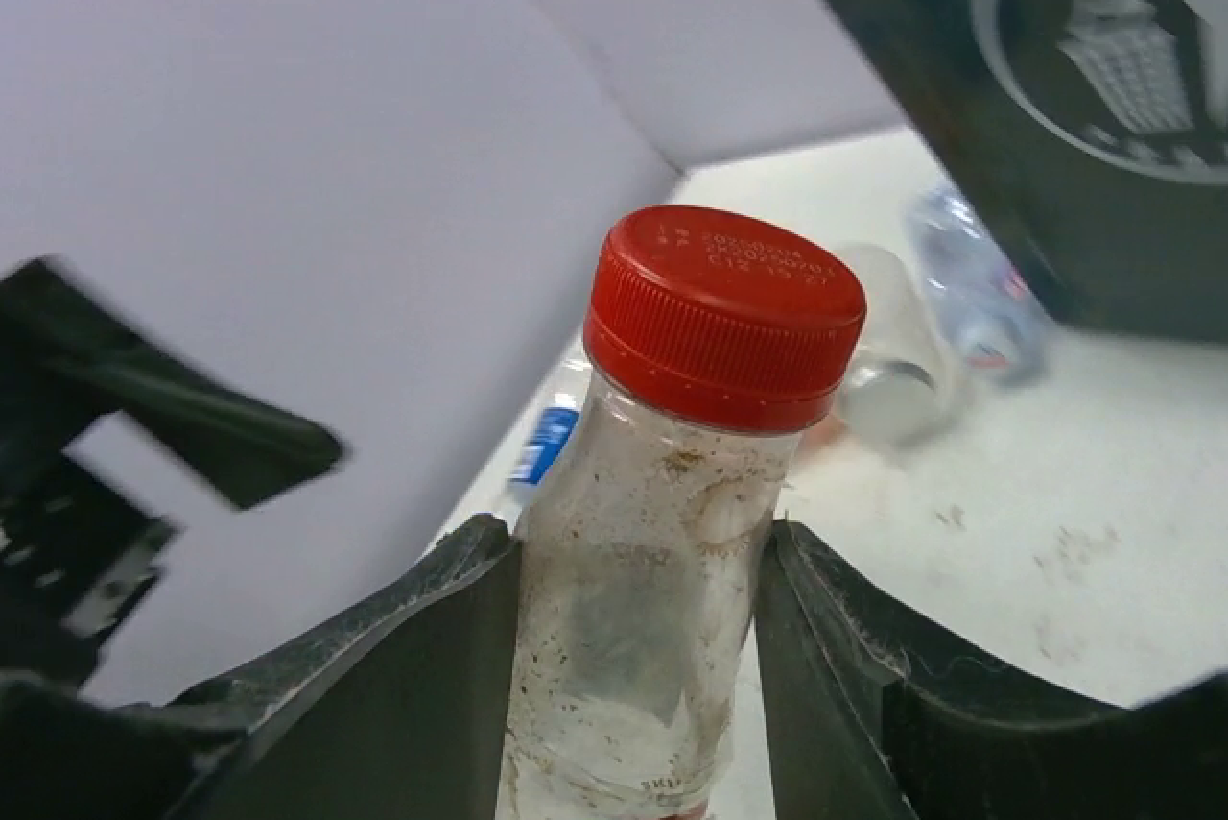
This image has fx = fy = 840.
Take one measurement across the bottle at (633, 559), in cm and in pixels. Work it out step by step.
True span ≈ 4.0 cm
Endpoints: (521, 525), (753, 595)
Span in the image = √((753 − 521)² + (595 − 525)²) = 242 px
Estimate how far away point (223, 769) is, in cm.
4.5
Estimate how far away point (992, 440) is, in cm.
46.2
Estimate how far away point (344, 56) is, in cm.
76.1
